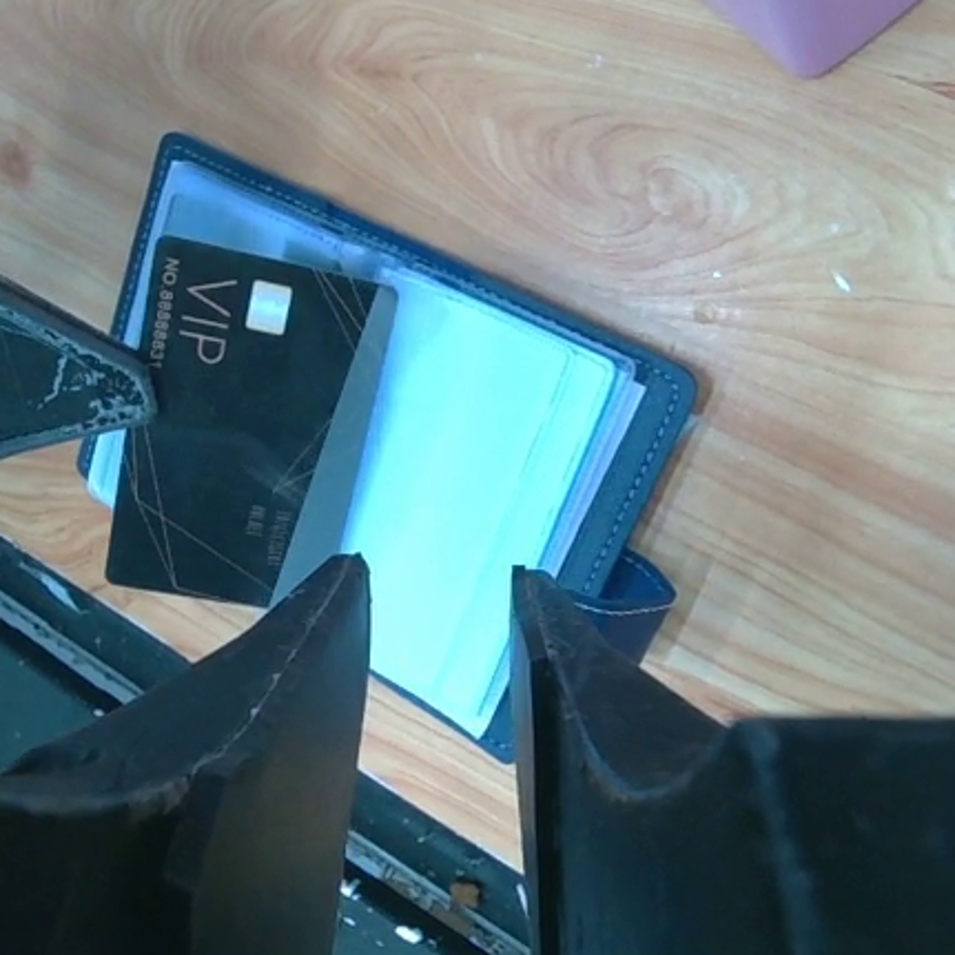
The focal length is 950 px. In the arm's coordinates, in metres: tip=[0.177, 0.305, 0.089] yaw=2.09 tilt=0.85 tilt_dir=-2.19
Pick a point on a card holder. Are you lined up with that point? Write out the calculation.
Card holder: pixel (617, 581)
Going straight down, the gripper lands at: (581, 513)
Offset right in the image ≈ 0.007 m
Offset up in the image ≈ -0.016 m
Image right, in the arm's axes = (cos(yaw), sin(yaw)) = (cos(2.09), sin(2.09)) = (-0.496, 0.868)
Image up, in the arm's axes = (-sin(yaw), cos(yaw)) = (-0.868, -0.496)
Move = offset right × image right + offset up × image up = 0.007 × (-0.496, 0.868) + (-0.016) × (-0.868, -0.496) = (0.010, 0.014) m
Goal = tip + move = (0.177, 0.305) + (0.010, 0.014) = (0.187, 0.319) m
Distance to move = √(0.010² + 0.014²) = 0.017 m
Lined up (within 0.02 m)? 0.017 < 0.02, so yes
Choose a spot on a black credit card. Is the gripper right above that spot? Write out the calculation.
Black credit card: pixel (264, 329)
Going straight down, the gripper lands at: (581, 513)
Offset right in the image ≈ -0.064 m
Offset up in the image ≈ 0.040 m
Image right, in the arm's axes = (cos(yaw), sin(yaw)) = (cos(2.09), sin(2.09)) = (-0.496, 0.868)
Image up, in the arm's axes = (-sin(yaw), cos(yaw)) = (-0.868, -0.496)
Move = offset right × image right + offset up × image up = -0.064 × (-0.496, 0.868) + 0.040 × (-0.868, -0.496) = (-0.003, -0.075) m
Goal = tip + move = (0.177, 0.305) + (-0.003, -0.075) = (0.174, 0.230) m
Distance to move = √((-0.003)² + (-0.075)²) = 0.075 m
Lined up (within 0.02 m)? 0.075 ≥ 0.02, so no
